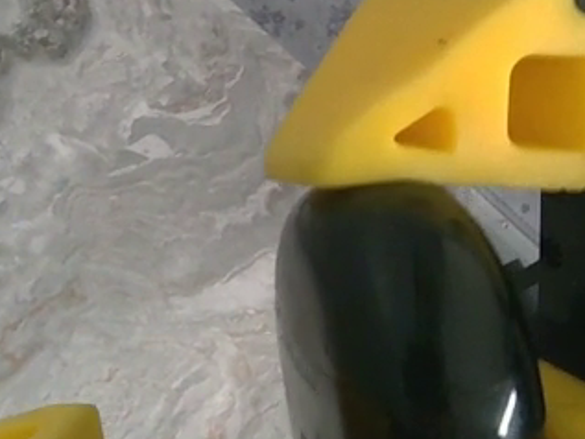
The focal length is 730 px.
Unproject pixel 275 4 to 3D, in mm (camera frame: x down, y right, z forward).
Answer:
(-220, -17, 727)

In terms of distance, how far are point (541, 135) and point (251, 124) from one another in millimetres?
505

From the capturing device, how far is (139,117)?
0.501m

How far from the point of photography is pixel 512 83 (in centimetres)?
8.8

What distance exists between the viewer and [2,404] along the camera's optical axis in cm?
34.3

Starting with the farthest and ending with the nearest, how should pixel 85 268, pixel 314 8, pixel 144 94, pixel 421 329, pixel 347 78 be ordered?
pixel 314 8
pixel 144 94
pixel 85 268
pixel 347 78
pixel 421 329

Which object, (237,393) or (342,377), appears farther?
(237,393)

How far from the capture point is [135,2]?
565mm

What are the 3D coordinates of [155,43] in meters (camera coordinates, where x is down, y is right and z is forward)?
(-0.137, -0.106, 0.556)

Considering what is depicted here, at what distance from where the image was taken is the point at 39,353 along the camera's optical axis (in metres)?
0.368

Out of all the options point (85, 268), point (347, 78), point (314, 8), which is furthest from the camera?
point (314, 8)

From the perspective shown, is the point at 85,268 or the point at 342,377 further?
the point at 85,268

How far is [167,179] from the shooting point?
487mm

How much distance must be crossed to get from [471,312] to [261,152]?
509 mm

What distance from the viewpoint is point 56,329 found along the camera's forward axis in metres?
0.380

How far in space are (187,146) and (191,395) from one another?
0.606ft

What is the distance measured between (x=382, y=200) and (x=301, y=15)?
0.685m

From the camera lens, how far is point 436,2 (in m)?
0.082

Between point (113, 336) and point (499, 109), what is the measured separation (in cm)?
35.3

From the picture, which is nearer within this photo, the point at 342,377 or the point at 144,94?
the point at 342,377

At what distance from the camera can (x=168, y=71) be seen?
0.548 m

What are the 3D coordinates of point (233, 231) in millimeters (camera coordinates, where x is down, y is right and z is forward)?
(8, -41, 503)

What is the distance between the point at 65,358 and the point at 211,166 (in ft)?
0.634
